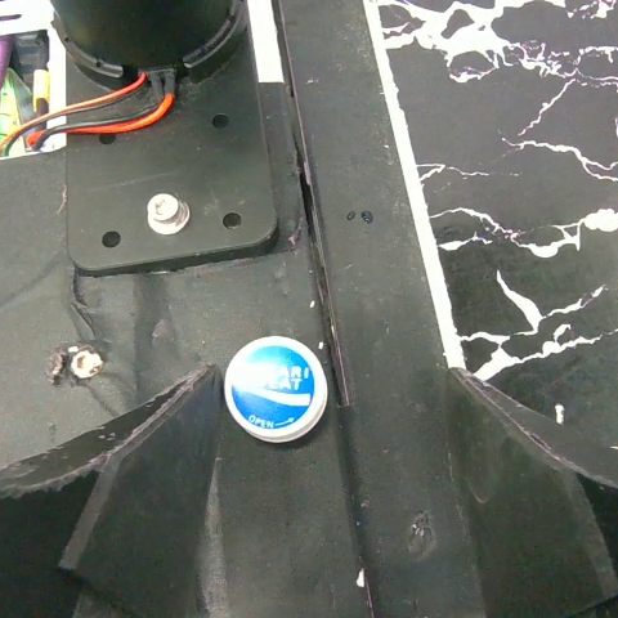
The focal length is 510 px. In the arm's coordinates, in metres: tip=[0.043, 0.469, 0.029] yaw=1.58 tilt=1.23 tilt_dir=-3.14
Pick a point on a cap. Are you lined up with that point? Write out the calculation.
Cap: at (274, 376)
Where the gripper would land if lowered straight down: (327, 380)
Gap right in the picture ≈ -0.015 m
Gap up in the picture ≈ 0.000 m
Picture right, in the arm's axes = (cos(yaw), sin(yaw)) = (cos(1.58), sin(1.58)) = (-0.009, 1.000)
Picture up, in the arm's axes = (-sin(yaw), cos(yaw)) = (-1.000, -0.009)
Move = gap right × picture right + gap up × picture up = -0.015 × (-0.009, 1.000) + 0.000 × (-1.000, -0.009) = (0.000, -0.015) m
New position = tip + move = (0.043, 0.469) + (0.000, -0.015) = (0.043, 0.454) m
Distance to move = √(0.000² + (-0.015)²) = 0.015 m
Lined up (within 0.02 m)? 0.015 < 0.02, so yes
